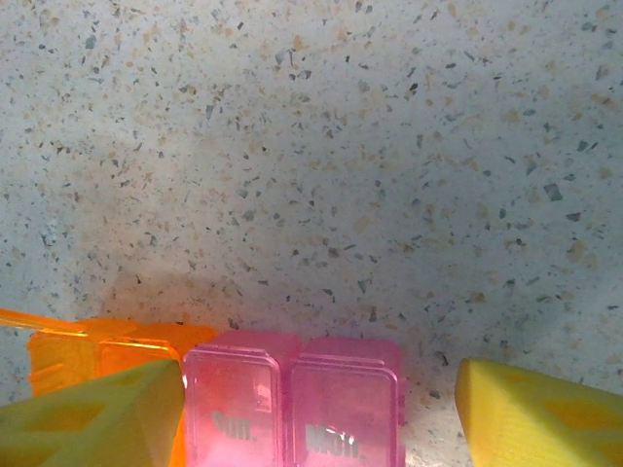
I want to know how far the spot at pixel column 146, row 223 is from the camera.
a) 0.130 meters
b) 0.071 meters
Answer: a
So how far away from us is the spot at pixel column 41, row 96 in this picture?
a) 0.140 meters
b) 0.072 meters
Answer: a
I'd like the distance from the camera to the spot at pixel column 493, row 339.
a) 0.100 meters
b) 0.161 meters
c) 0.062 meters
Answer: a
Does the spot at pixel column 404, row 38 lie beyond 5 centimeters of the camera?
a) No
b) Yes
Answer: b
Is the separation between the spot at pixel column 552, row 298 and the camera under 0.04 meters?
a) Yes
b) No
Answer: b
